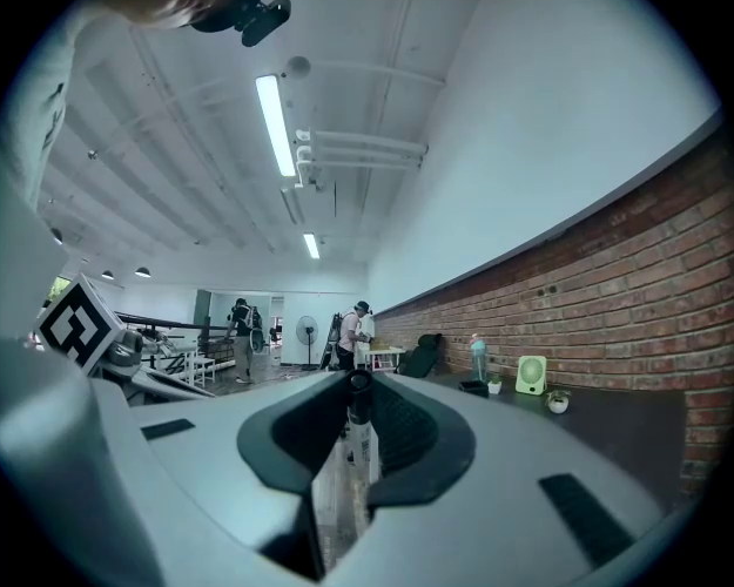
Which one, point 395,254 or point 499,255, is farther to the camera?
point 395,254

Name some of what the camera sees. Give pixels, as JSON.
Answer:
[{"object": "marker", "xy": [355, 453]}]

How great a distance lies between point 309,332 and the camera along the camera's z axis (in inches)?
193.44

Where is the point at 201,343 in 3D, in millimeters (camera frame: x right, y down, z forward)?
(-3694, 1147, 3041)

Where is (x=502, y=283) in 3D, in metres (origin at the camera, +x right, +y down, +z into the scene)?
(0.844, -0.058, 0.960)

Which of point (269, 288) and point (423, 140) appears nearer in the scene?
point (423, 140)

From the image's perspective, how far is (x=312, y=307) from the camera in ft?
16.977

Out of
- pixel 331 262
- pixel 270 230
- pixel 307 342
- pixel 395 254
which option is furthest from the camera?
pixel 331 262

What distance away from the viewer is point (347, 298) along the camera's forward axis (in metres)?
5.346

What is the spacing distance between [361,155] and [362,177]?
89.2cm

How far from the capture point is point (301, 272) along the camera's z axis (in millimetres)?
5306

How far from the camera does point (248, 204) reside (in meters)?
3.024

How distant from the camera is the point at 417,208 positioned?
6.136ft

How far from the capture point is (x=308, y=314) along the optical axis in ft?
16.810

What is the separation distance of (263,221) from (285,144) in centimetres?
272.3

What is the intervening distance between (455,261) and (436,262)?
28.1cm

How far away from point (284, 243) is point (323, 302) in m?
2.093

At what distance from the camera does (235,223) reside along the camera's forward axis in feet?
12.083
